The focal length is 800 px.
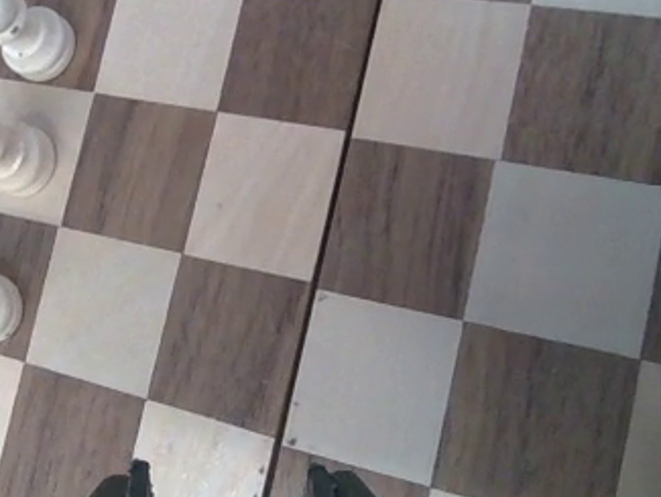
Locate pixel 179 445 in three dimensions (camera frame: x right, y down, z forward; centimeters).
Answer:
(-3.0, 3.9, 15.7)

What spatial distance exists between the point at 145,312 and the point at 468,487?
7.0 cm

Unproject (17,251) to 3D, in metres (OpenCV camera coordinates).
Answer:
(-0.069, 0.001, 0.169)

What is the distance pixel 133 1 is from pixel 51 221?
5.2 cm

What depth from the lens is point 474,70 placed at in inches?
6.18

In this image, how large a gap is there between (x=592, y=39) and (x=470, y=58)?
0.02 m

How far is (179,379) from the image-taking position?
0.520 feet

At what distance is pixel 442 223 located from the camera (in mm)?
154

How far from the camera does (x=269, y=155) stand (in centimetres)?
16.1

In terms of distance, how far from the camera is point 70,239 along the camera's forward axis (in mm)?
167

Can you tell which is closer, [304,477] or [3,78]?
[304,477]

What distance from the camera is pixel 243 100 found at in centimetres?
16.4

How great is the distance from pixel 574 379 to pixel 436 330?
0.081 feet

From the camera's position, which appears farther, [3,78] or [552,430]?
[3,78]

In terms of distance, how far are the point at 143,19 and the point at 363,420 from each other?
0.317 ft

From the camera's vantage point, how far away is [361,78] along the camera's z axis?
161 millimetres

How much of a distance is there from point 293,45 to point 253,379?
0.07 m

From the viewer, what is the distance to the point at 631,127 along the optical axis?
0.496 feet

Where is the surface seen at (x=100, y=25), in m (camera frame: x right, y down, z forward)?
(-0.051, -0.050, 0.172)

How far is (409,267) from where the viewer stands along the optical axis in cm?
15.4
